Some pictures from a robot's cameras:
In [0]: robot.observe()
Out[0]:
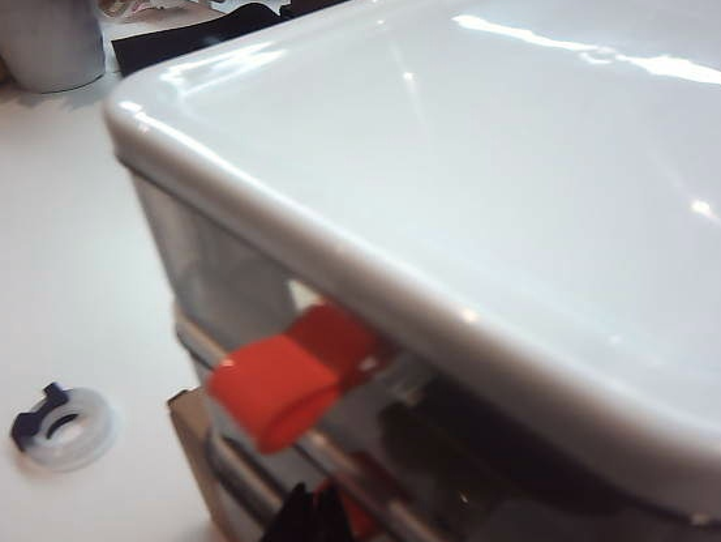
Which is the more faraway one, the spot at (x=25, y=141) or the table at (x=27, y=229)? the spot at (x=25, y=141)
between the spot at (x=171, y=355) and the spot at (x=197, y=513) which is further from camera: the spot at (x=171, y=355)
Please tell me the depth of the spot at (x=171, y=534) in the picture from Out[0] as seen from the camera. 0.307 m
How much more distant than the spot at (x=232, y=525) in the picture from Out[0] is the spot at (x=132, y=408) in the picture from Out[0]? 0.106 m
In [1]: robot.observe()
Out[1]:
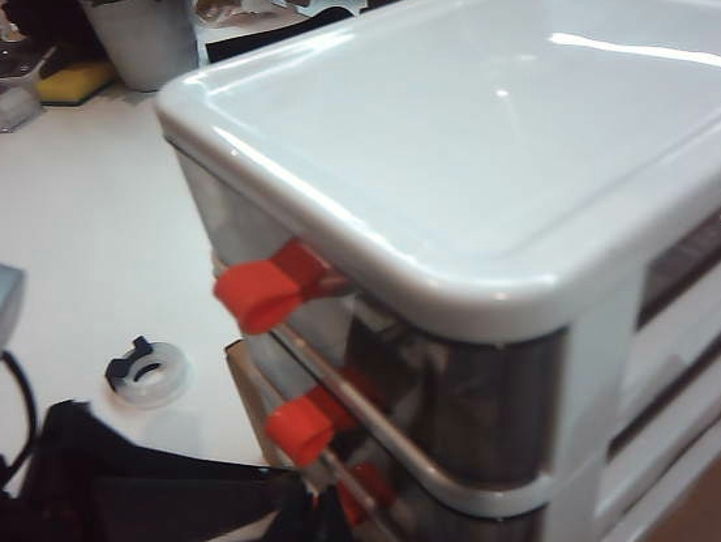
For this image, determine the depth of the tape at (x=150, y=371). 0.432 m
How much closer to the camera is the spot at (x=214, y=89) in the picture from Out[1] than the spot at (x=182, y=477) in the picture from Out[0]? 0.171 m
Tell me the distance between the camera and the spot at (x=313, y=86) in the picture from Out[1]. 0.158 m
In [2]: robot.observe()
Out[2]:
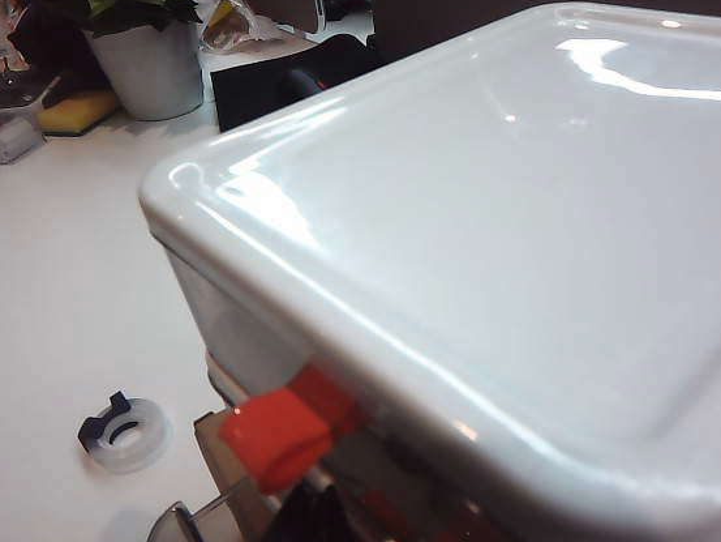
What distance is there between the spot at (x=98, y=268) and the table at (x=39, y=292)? 0.054 m
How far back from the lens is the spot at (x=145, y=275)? 0.556 m
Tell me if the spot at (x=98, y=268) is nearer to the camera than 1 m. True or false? true
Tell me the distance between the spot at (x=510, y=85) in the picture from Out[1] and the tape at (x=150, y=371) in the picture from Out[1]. 0.362 m
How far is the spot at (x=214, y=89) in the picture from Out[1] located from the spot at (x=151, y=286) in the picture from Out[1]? 0.385 m
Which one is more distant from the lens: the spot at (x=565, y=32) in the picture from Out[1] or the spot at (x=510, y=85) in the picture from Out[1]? the spot at (x=565, y=32) in the picture from Out[1]
